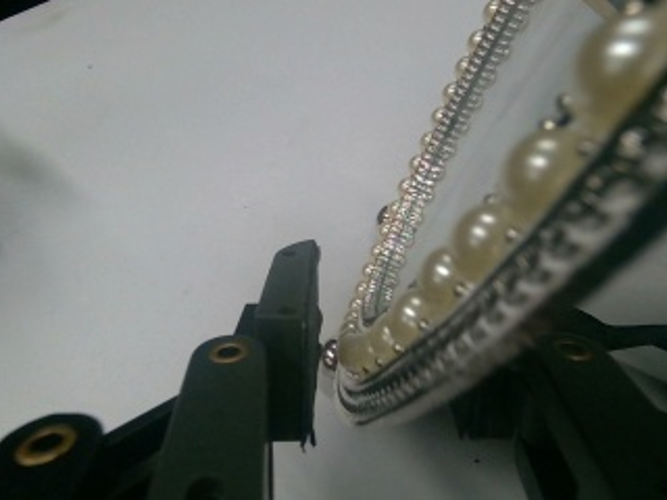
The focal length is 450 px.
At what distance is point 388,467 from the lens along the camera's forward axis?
11.9cm

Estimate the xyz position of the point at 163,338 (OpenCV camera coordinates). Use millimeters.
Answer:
(-58, 30, 156)

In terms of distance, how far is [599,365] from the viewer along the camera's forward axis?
6.6 centimetres

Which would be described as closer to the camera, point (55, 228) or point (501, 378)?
point (501, 378)

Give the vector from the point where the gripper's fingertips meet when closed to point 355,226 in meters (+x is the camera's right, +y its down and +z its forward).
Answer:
(-0.001, -0.016, 0.063)

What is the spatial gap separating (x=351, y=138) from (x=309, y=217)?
5.1 centimetres

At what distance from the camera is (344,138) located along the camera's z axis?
210 millimetres

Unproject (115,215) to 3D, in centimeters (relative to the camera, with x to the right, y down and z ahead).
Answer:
(-9.6, -1.5, 19.9)

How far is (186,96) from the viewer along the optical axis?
0.833 feet

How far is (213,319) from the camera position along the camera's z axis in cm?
15.7

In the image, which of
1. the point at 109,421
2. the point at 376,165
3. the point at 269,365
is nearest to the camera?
the point at 269,365

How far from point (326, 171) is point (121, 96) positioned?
0.149m

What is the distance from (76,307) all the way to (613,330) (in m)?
0.181

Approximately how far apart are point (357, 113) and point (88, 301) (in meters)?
0.144

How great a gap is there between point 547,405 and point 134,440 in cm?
5.7

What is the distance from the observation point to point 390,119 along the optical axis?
0.214 metres

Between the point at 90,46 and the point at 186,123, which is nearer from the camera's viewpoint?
the point at 186,123

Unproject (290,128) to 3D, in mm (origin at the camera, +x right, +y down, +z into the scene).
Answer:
(-21, -60, 221)

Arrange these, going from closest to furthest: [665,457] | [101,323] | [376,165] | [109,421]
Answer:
[665,457], [109,421], [101,323], [376,165]

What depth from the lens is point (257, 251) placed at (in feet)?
0.573

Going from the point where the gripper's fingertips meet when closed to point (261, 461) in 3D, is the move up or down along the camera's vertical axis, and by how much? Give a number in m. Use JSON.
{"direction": "down", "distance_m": 0.017}

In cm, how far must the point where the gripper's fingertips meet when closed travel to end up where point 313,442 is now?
5.1

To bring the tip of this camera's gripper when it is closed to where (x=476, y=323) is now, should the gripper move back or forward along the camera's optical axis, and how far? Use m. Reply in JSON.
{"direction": "back", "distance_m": 0.054}

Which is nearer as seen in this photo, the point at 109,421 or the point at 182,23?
the point at 109,421

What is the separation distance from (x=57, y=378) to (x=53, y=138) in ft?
0.503

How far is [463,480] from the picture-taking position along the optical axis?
4.52 inches

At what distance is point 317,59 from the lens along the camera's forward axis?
0.260m
